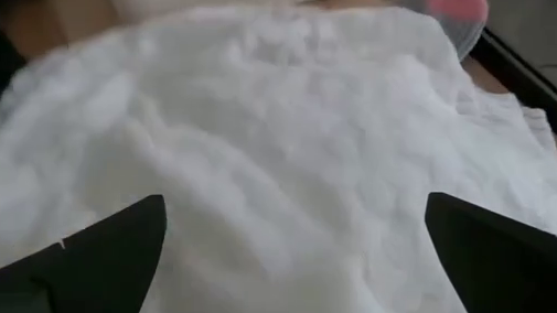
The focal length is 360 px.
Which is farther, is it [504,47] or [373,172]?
[504,47]

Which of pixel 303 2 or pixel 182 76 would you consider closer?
pixel 182 76

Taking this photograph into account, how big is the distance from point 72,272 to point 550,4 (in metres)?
2.67

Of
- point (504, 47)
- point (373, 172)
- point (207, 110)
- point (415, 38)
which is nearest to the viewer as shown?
point (373, 172)

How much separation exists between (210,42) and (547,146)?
25.5 centimetres

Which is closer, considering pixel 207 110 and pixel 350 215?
pixel 350 215

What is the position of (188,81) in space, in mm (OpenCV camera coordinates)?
(-49, -41, 192)

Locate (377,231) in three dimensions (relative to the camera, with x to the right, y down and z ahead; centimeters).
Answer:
(3.7, 2.8, 13.4)

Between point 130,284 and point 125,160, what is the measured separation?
6.8cm

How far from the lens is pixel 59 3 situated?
0.30 metres

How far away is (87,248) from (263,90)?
0.396 feet

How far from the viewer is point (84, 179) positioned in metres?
0.14

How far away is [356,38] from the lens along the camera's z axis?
0.22 metres

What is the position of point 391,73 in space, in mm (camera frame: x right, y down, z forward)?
(58, -43, 184)

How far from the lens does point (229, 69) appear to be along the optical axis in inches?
7.48

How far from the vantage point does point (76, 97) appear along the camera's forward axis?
0.636ft

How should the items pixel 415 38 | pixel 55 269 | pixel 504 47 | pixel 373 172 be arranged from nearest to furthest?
pixel 55 269 → pixel 373 172 → pixel 415 38 → pixel 504 47

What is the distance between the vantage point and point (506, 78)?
1.025 ft

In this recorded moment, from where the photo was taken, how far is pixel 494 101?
28.9cm

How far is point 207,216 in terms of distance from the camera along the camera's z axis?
4.71 inches

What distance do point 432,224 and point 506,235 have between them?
0.03 m

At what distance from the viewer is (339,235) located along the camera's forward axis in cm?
12.9

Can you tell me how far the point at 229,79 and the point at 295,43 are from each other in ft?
0.17
